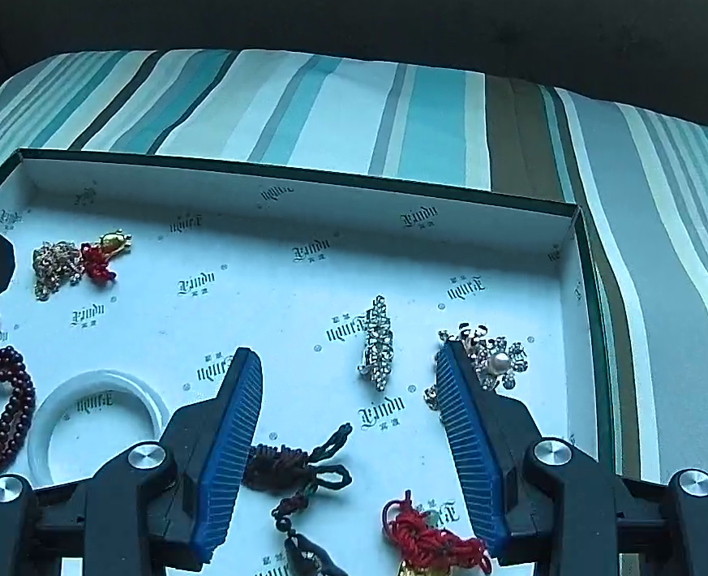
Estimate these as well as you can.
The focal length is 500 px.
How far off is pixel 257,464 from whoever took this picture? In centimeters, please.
approximately 17.8 centimetres
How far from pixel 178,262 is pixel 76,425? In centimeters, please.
approximately 9.8 centimetres
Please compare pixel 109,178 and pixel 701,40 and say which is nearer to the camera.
pixel 109,178
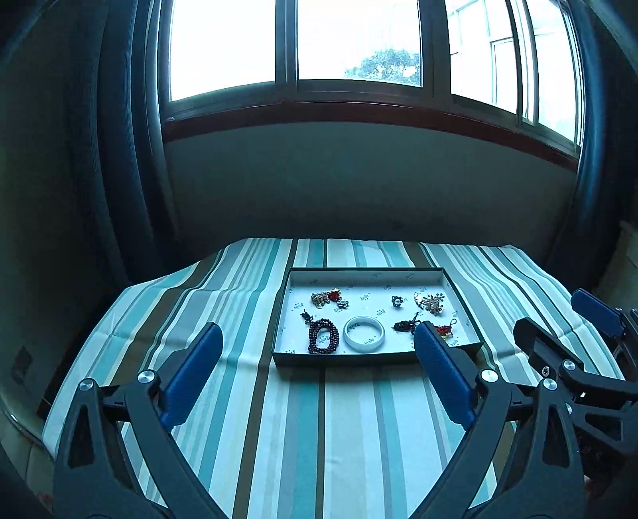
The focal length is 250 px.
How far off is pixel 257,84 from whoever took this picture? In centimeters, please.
approximately 71.6 centimetres
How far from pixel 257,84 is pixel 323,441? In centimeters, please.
approximately 101.4 centimetres
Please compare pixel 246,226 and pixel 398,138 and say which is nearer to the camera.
pixel 398,138
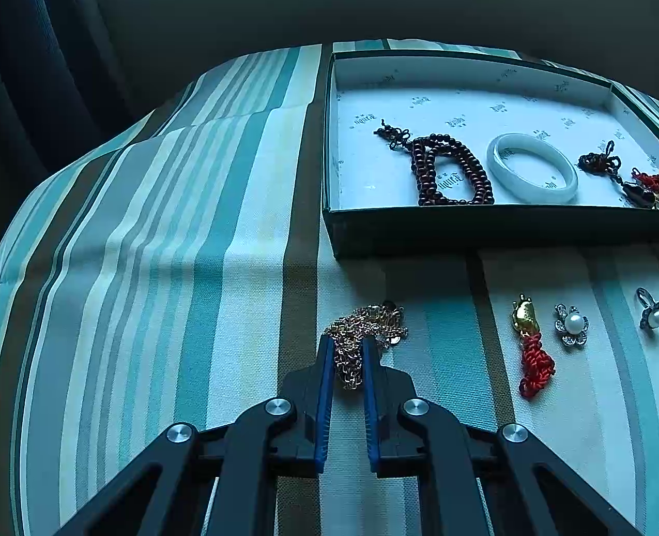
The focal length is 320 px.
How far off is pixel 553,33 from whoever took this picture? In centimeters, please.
approximately 47.4 centimetres
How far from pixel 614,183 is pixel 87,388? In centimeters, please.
approximately 39.0 centimetres
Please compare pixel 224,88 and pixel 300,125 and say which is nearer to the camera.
pixel 300,125
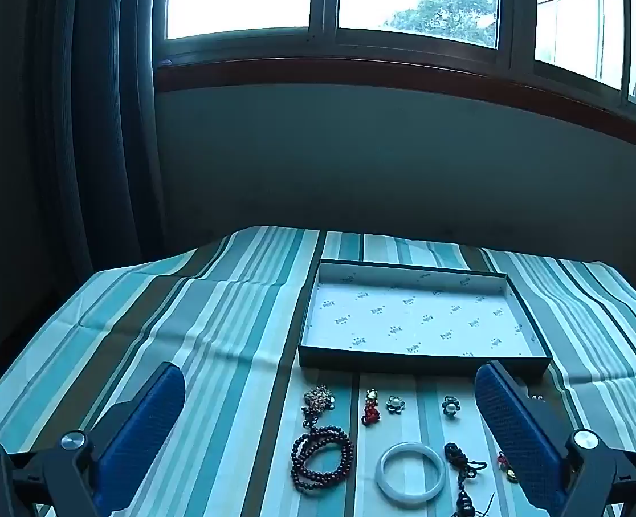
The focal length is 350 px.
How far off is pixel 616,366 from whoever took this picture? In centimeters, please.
approximately 37.6 centimetres
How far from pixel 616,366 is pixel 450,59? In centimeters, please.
approximately 85.1 centimetres
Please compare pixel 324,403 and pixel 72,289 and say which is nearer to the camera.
pixel 324,403
